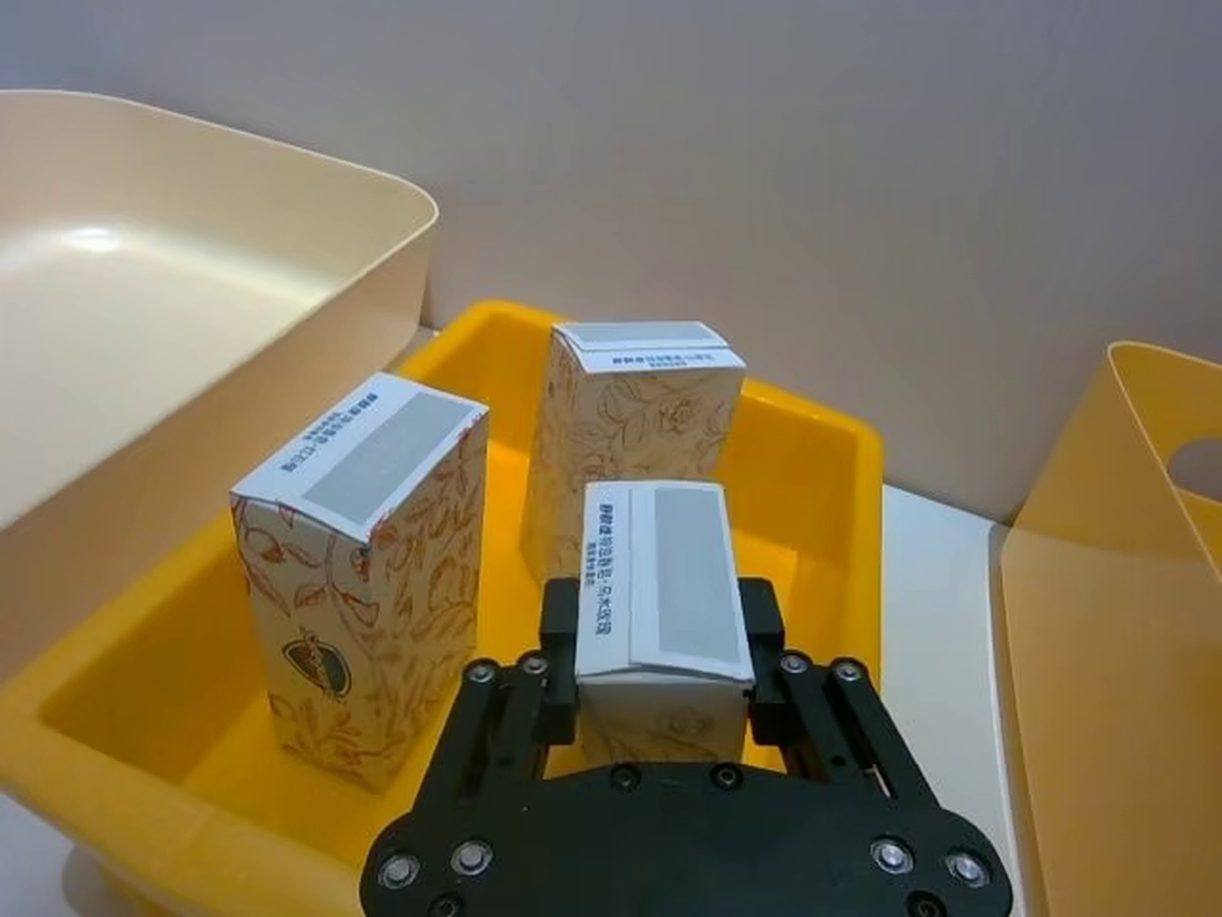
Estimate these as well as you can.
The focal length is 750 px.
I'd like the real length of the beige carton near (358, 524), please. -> Roughly 10.9 centimetres at its longest.
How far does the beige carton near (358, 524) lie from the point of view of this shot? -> Roughly 15.9 centimetres.
